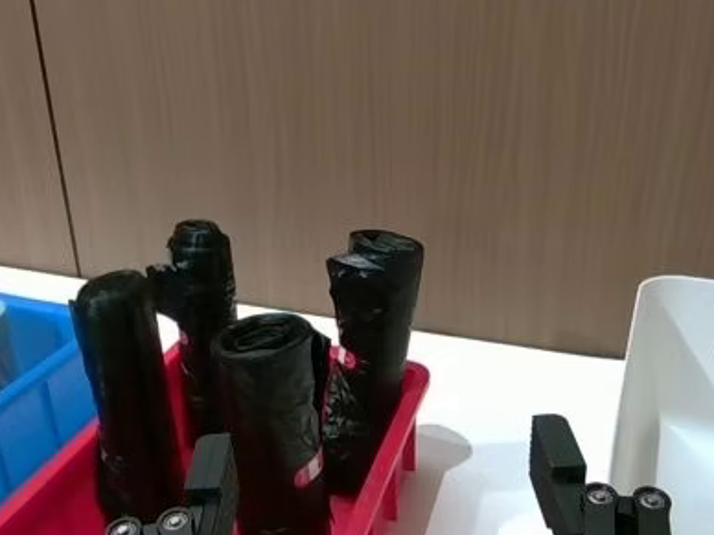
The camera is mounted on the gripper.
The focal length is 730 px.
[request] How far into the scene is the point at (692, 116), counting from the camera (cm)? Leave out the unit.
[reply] 50.2
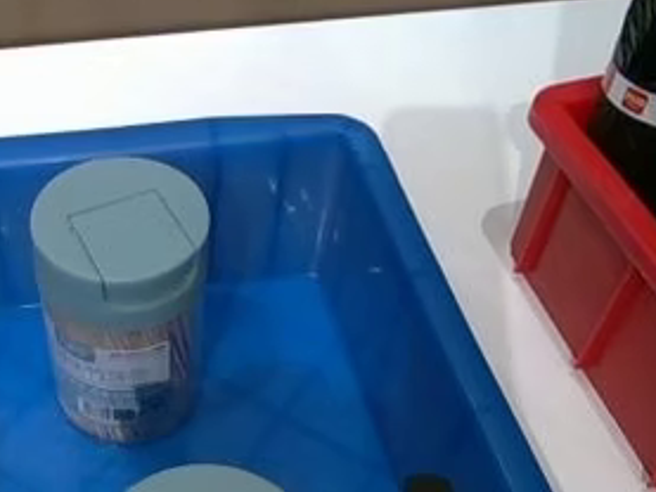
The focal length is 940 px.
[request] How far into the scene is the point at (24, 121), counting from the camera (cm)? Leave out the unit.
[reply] 39.2
